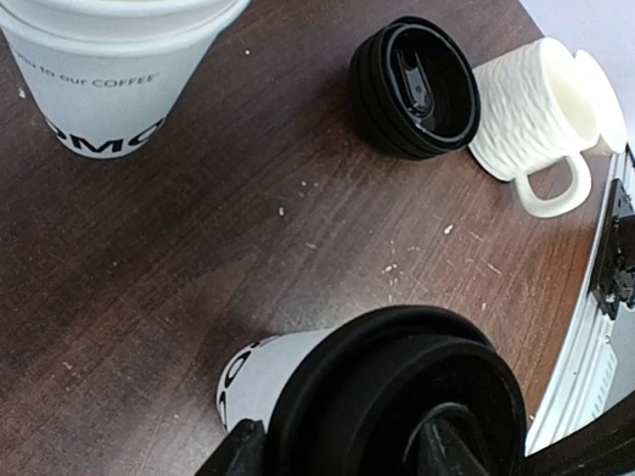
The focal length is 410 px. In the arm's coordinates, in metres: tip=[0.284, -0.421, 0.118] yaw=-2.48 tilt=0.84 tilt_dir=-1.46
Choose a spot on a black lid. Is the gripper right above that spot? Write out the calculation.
Black lid: pixel (412, 82)
Going straight down, the gripper lands at: (342, 441)
Error right in the image ≈ 0.094 m
Error up in the image ≈ 0.181 m
Image right, in the arm's axes = (cos(yaw), sin(yaw)) = (cos(-2.48), sin(-2.48)) = (-0.789, -0.614)
Image up, in the arm's axes = (-sin(yaw), cos(yaw)) = (0.614, -0.789)
Move = error right × image right + error up × image up = 0.094 × (-0.789, -0.614) + 0.181 × (0.614, -0.789) = (0.037, -0.201) m
Goal = tip + move = (0.284, -0.421) + (0.037, -0.201) = (0.321, -0.622) m
Length of the move = √(0.037² + (-0.201)²) = 0.204 m
Lined up (within 0.02 m)? 0.204 ≥ 0.02, so no
